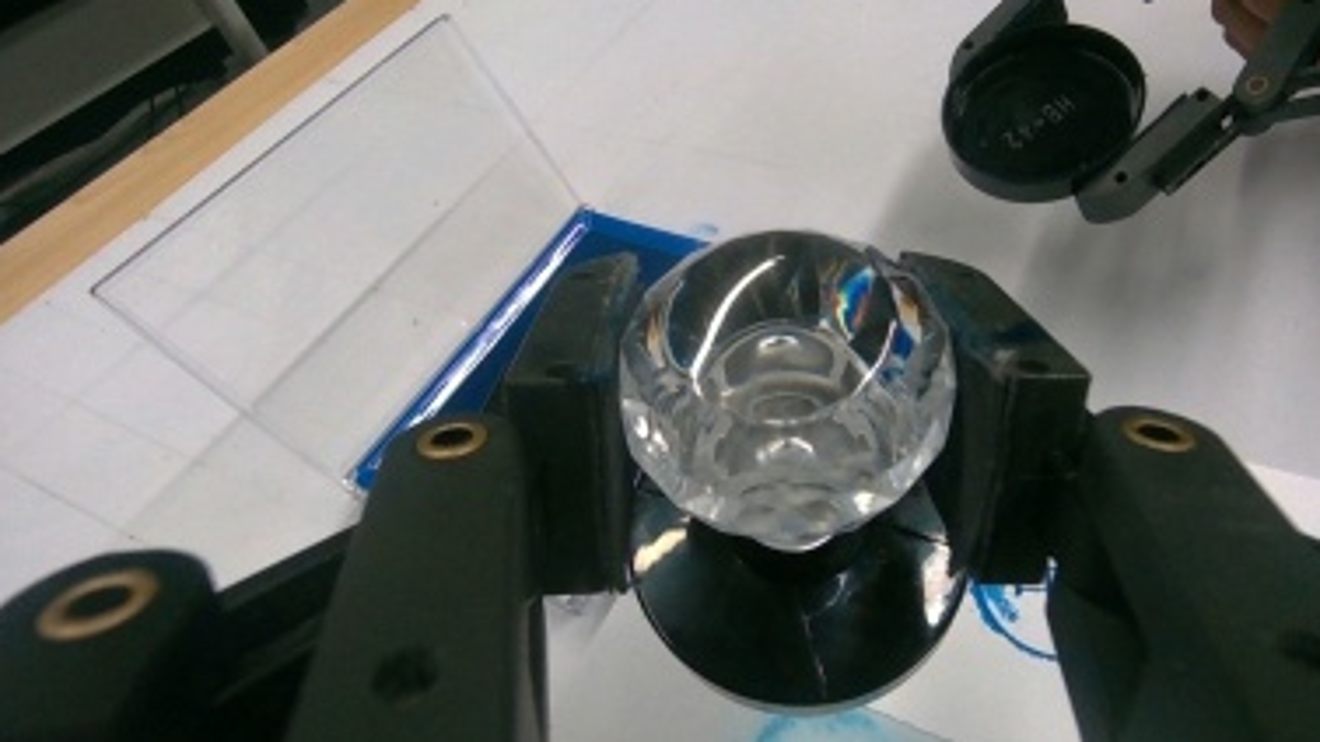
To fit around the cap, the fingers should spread 6 centimetres.
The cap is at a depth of 21 centimetres.
